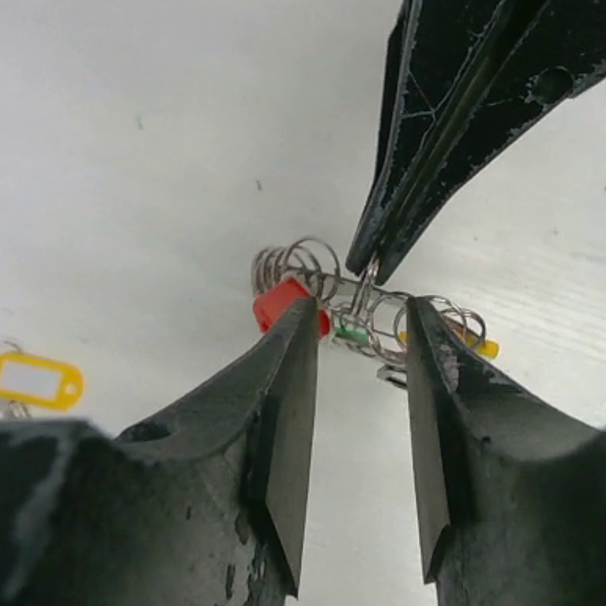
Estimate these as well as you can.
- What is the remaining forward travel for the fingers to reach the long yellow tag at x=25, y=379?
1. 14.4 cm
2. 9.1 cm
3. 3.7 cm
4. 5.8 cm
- 4.
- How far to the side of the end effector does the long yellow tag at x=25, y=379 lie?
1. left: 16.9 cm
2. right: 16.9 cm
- 1.
